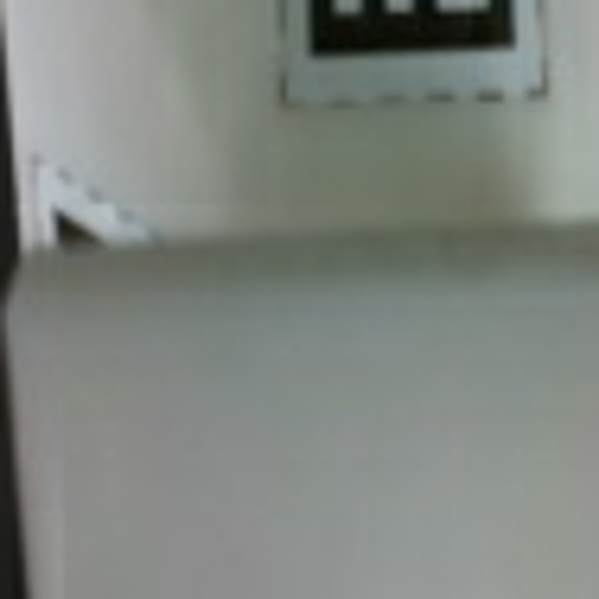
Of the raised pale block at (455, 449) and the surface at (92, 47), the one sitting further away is the surface at (92, 47).
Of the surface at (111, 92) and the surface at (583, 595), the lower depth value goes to the surface at (583, 595).
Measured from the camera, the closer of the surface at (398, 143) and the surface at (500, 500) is the surface at (500, 500).
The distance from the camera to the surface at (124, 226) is 9 centimetres.
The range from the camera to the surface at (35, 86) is 9 centimetres.
